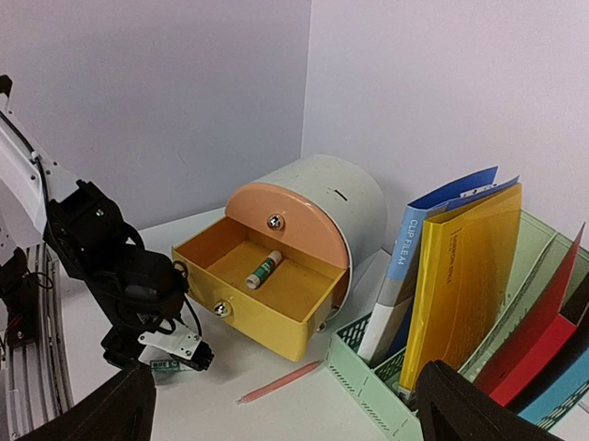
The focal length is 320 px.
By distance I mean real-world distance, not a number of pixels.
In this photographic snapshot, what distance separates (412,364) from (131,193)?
27.40 inches

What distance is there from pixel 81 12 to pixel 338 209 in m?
0.62

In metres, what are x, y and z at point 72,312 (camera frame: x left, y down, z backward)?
(0.429, 0.179, -0.506)

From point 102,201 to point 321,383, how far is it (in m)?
0.39

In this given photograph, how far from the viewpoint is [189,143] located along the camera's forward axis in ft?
2.46

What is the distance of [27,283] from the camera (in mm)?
503

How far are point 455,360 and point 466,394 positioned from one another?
0.41 meters

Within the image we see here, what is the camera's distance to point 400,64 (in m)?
0.59

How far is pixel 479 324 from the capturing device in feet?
1.34

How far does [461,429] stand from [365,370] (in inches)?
13.70

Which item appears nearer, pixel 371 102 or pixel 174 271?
pixel 174 271

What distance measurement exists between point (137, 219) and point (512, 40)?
0.89 m

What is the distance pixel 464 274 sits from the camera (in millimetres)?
319

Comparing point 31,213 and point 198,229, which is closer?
point 31,213

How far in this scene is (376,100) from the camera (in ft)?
2.23

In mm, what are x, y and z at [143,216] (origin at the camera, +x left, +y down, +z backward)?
(386, -10, -763)

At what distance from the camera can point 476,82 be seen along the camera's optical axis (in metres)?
0.47

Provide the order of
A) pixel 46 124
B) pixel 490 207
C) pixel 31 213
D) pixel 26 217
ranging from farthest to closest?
pixel 26 217 > pixel 46 124 > pixel 490 207 > pixel 31 213

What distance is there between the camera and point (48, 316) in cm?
47.9

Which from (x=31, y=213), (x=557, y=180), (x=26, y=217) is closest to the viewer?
(x=31, y=213)

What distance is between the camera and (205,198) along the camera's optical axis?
856 millimetres

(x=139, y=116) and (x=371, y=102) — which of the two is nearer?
(x=139, y=116)

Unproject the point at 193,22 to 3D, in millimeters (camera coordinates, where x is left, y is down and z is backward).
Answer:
(222, -439, -599)
